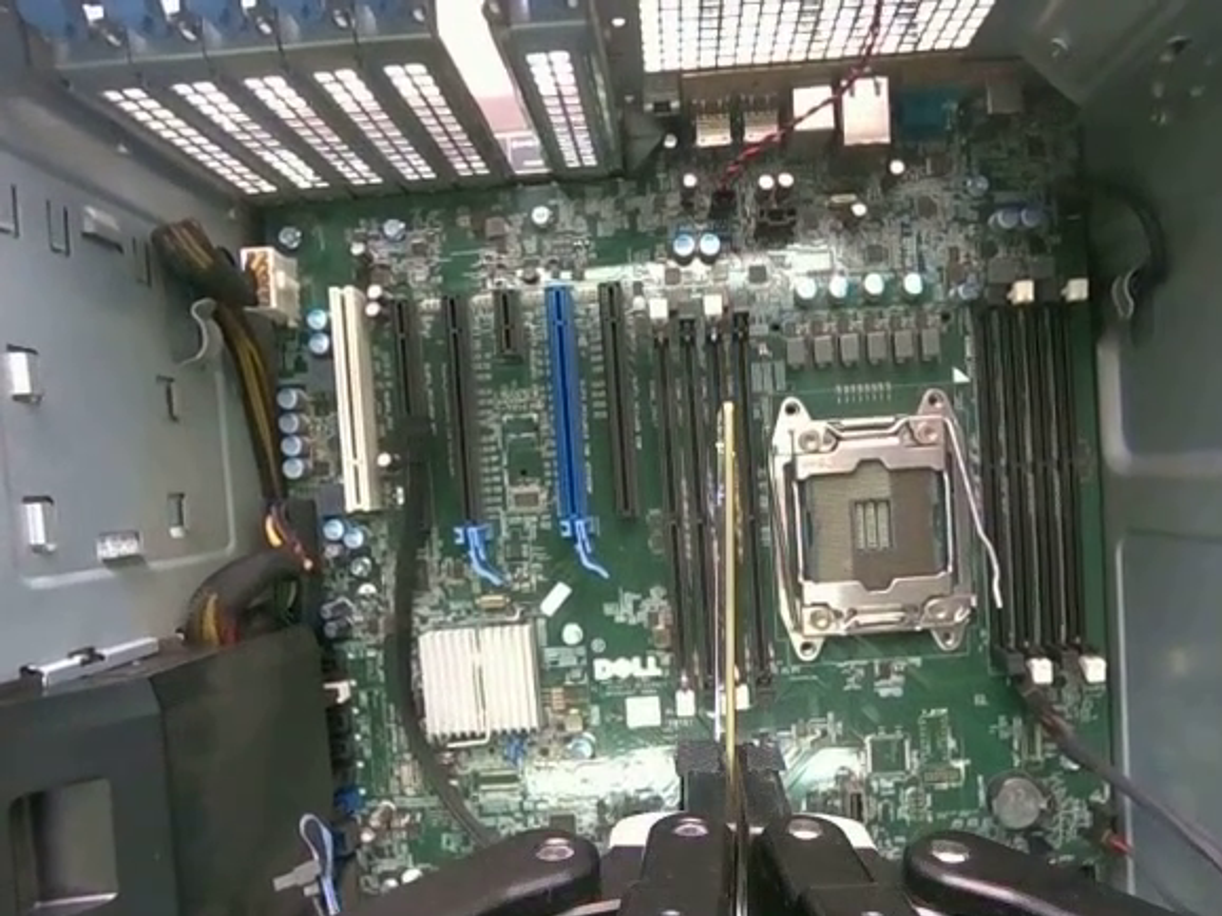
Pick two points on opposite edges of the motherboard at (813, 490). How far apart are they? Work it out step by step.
True size ≈ 30.5 cm
Edges: (324, 520), (1095, 474)
Apparent size = √((1095 − 324)² + (520 − 474)²) = 772 px
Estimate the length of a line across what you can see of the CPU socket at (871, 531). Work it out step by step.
True size ≈ 8.4 cm
Edges: (865, 418), (878, 631)
Apparent size = √((878 − 865)² + (631 − 418)²) = 213 px
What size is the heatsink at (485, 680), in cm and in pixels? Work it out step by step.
True size ≈ 4.6 cm
Edges: (420, 686), (536, 677)
Apparent size = √((536 − 420)² + (686 − 677)²) = 116 px
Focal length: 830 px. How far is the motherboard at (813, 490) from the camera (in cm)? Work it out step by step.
Depth = focal length × true size ÷ apparent size = 830 × 30.5 ÷ 772 = 32.8 cm
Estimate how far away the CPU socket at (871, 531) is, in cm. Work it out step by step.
Depth = focal length × true size ÷ apparent size = 830 × 8.4 ÷ 213 = 32.7 cm
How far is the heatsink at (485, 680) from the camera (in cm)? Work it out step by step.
Depth = focal length × true size ÷ apparent size = 830 × 4.6 ÷ 116 = 32.9 cm
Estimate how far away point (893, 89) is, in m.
0.305
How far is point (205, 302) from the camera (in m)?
0.283
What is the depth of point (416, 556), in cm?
33.3
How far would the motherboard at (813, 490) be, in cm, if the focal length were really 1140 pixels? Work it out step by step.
Depth = focal length × true size ÷ apparent size = 1140 × 30.5 ÷ 772 = 45.0 cm
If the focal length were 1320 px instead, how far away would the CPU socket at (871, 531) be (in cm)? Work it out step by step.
Depth = focal length × true size ÷ apparent size = 1320 × 8.4 ÷ 213 = 52.1 cm
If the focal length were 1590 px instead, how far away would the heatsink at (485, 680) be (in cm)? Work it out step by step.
Depth = focal length × true size ÷ apparent size = 1590 × 4.6 ÷ 116 = 63.1 cm
